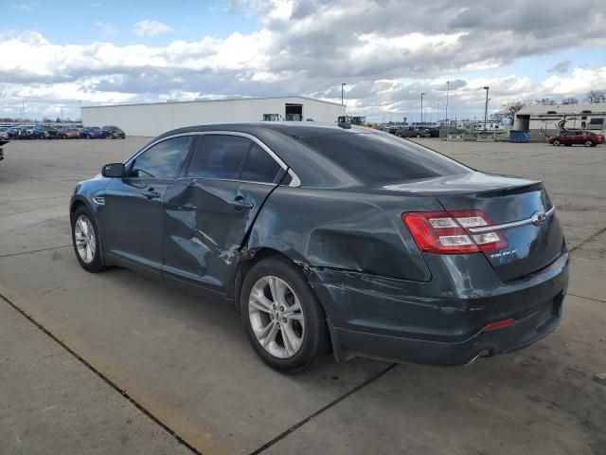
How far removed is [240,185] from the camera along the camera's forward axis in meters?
3.55

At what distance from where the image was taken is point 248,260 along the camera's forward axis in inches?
133

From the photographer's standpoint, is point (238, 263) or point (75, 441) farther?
point (238, 263)

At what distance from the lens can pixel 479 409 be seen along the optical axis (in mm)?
2908

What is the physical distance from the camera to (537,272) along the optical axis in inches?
113

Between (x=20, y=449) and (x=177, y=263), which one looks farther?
(x=177, y=263)

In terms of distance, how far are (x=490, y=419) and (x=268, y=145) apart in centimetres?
221

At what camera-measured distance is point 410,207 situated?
8.71 feet

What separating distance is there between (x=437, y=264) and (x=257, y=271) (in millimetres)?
1237

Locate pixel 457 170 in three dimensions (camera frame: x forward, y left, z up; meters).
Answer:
(3.74, -1.15, 0.43)

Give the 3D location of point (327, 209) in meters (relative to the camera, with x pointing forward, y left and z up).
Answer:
(2.95, -0.14, 0.11)

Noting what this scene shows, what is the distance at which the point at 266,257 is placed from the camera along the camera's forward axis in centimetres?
329

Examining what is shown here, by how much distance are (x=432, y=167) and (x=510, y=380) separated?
153 cm

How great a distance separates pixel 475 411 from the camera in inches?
113

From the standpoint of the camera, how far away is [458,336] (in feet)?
8.35

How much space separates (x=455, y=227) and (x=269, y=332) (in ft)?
4.73

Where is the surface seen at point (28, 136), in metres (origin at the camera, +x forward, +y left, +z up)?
(55.00, 29.98, 9.89)

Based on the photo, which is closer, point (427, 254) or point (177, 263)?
point (427, 254)

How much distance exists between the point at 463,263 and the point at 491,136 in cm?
6076

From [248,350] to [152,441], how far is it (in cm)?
112

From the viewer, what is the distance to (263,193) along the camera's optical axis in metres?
3.36
